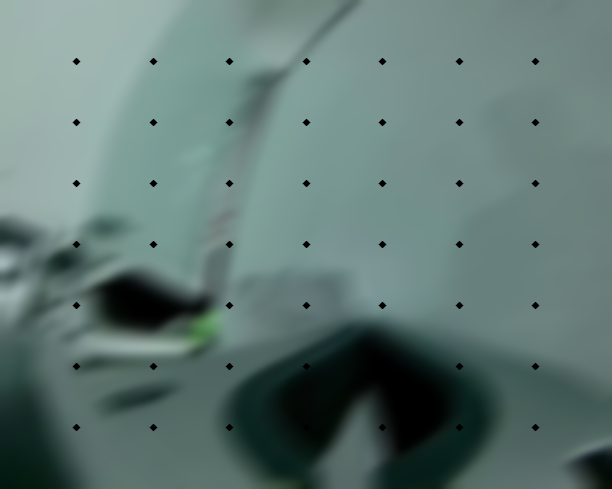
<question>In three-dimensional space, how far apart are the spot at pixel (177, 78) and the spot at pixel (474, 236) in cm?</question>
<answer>146.1 centimetres</answer>
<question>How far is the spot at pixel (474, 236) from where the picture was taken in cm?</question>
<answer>7.9 centimetres</answer>
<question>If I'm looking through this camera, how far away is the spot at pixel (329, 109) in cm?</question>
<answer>23.8 centimetres</answer>
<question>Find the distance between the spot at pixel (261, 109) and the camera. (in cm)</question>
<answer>171.9 centimetres</answer>
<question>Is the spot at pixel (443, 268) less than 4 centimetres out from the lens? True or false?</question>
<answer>false</answer>
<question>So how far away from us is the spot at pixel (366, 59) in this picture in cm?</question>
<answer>18.6 centimetres</answer>
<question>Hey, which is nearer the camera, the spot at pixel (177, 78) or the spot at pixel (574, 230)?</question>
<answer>the spot at pixel (574, 230)</answer>
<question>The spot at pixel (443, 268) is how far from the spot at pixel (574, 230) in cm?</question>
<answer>5.9 centimetres</answer>
